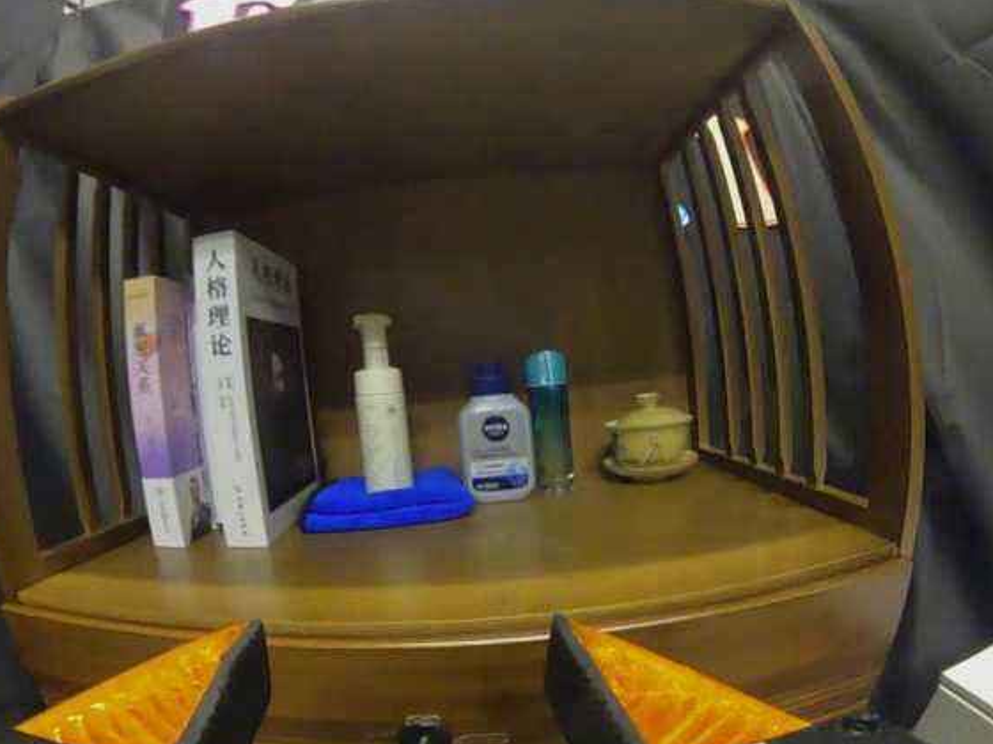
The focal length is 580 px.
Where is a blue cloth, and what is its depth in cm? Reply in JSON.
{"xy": [343, 507], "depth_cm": 44.6}
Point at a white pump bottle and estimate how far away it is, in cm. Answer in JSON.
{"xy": [382, 433], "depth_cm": 51.1}
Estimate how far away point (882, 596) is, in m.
0.227
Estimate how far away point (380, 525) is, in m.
0.441
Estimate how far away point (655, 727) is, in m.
0.088
